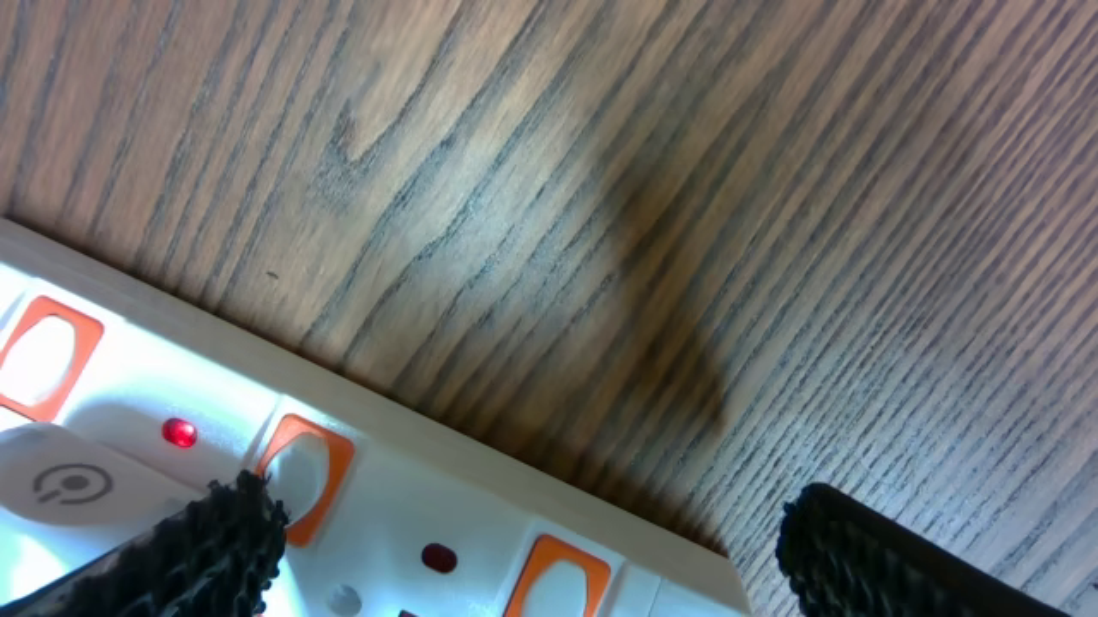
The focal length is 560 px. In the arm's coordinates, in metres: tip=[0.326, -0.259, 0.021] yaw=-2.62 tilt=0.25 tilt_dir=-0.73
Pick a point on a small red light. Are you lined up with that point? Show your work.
Small red light: pixel (180, 434)
Where the gripper would land: (554, 439)
Offset right in the picture: about -0.069 m
Offset up in the picture: about 0.008 m
Picture right, in the arm's axes = (cos(yaw), sin(yaw)) = (cos(-2.62), sin(-2.62)) = (-0.867, -0.498)
Picture up, in the arm's axes = (-sin(yaw), cos(yaw)) = (0.498, -0.867)
Move = offset right * picture right + offset up * picture up = -0.069 * (-0.867, -0.498) + 0.008 * (0.498, -0.867) = (0.064, 0.027) m
New position = tip + move = (0.326, -0.259) + (0.064, 0.027) = (0.390, -0.232) m
Length of the move = sqrt(0.064^2 + 0.027^2) = 0.069 m
Lined up (within 0.02 m)? 0.069 >= 0.02, so no
